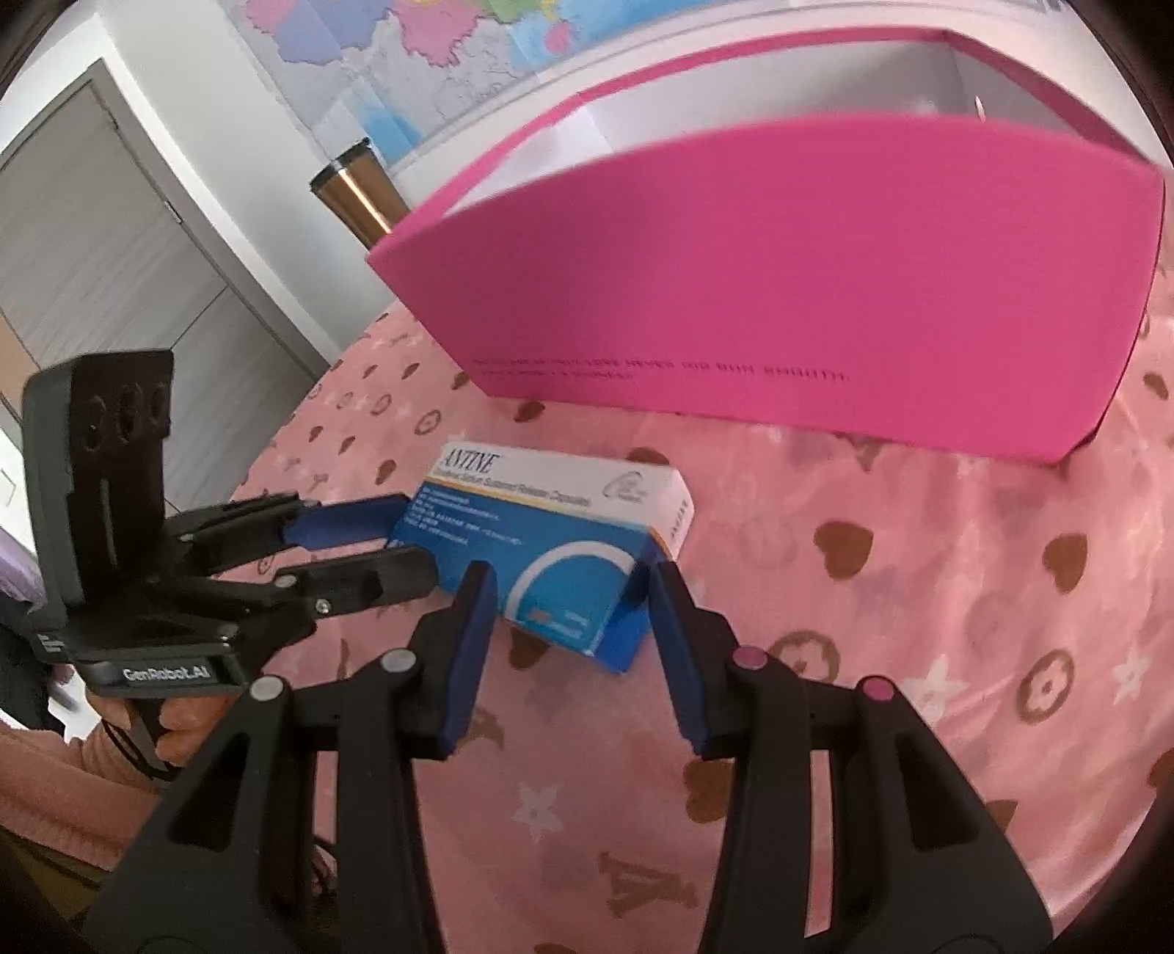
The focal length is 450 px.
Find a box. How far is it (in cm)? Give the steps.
Pixel: (572, 531)
Opposite edges: (504, 617), (578, 456)
Apparent span = sqrt((578 - 504)^2 + (617 - 456)^2) = 177 px
True span ≈ 5.6 cm
Distance = focal length * true span / apparent span = 450 * 5.6 / 177 = 14.2 cm
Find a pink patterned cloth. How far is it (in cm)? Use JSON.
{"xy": [585, 849], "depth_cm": 8.9}
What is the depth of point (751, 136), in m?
0.071
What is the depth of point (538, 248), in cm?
13.3
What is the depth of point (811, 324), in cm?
10.6
